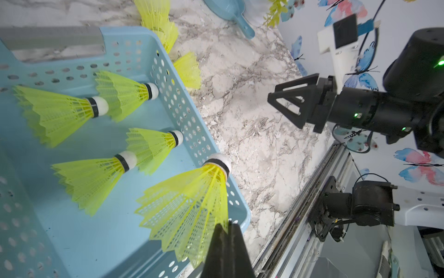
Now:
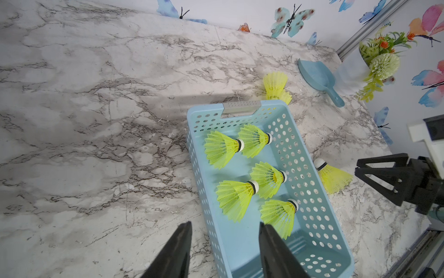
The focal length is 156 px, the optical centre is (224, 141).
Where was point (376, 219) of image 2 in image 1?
[291, 150]
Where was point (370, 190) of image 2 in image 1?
[286, 123]
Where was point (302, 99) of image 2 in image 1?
[205, 32]
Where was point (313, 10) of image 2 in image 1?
out of view
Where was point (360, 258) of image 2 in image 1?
[276, 191]
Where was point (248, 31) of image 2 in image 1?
out of view
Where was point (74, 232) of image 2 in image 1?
out of view
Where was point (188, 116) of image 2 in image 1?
out of view
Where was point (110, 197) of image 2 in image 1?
out of view
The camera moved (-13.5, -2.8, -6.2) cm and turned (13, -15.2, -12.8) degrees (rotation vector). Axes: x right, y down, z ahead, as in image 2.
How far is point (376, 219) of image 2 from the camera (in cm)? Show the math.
In image 1: (291, 150)
Lens distortion: small, but non-square pixels can throw off triangulation
Estimated depth ≈ 42.0 cm
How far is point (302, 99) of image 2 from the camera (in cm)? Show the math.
In image 1: (205, 32)
Lens distortion: small, but non-square pixels can throw off triangulation
Estimated depth ≈ 48.5 cm
